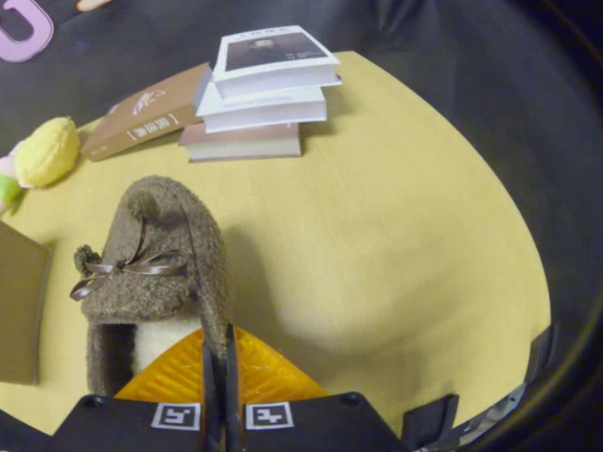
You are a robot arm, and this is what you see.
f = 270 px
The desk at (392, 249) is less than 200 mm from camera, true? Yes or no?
no

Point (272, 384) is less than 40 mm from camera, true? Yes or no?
no

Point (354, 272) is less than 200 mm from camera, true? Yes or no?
no

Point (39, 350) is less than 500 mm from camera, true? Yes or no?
yes

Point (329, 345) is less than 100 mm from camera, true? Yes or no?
no

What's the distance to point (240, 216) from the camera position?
30.9 cm

